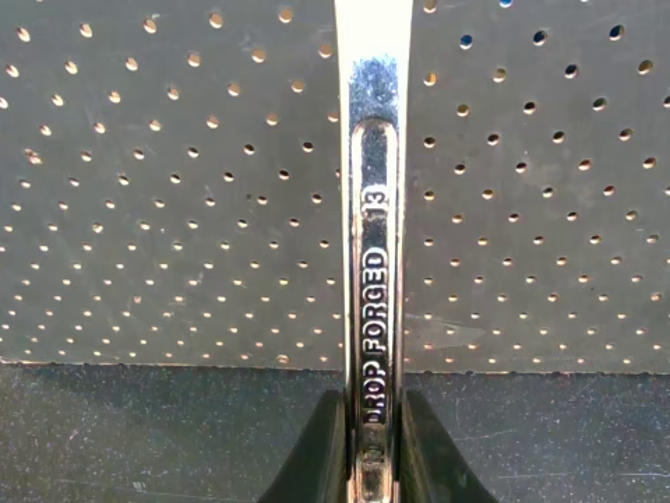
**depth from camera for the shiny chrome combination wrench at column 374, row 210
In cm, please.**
7.8

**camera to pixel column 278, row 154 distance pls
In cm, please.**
20.0

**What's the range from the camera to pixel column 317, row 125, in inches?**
7.4

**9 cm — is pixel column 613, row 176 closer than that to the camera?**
nope

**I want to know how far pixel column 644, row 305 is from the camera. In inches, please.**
9.0

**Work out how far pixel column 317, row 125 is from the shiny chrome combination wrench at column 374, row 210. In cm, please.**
12.1

